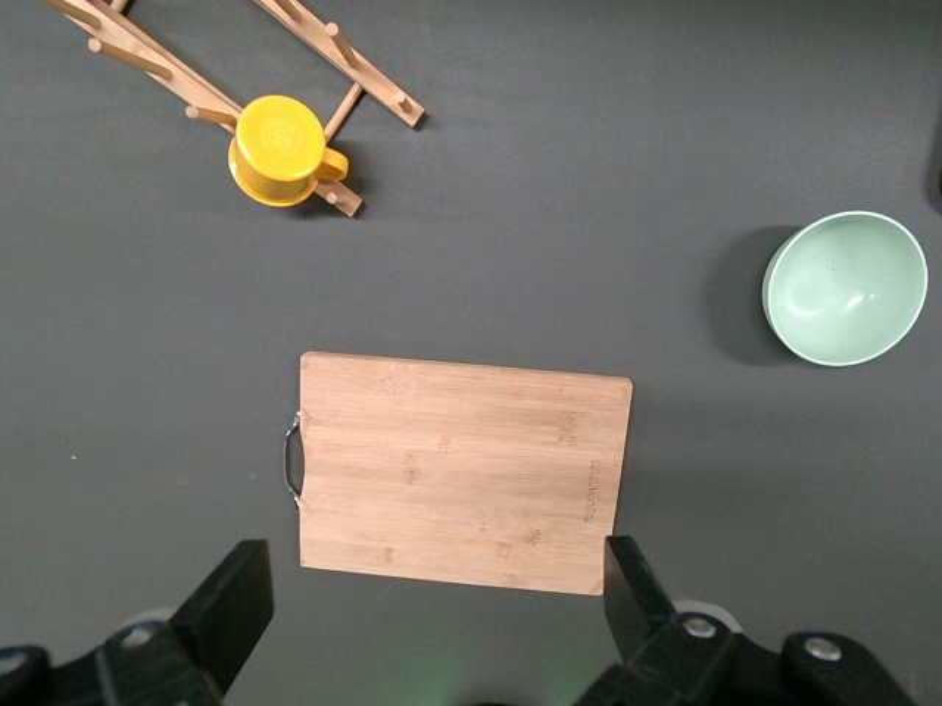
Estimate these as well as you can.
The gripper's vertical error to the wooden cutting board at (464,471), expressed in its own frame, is 9 centimetres down.
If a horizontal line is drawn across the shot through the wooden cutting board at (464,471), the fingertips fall below it.
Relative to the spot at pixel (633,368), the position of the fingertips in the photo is lower.
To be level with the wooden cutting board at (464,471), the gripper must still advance 42 centimetres.
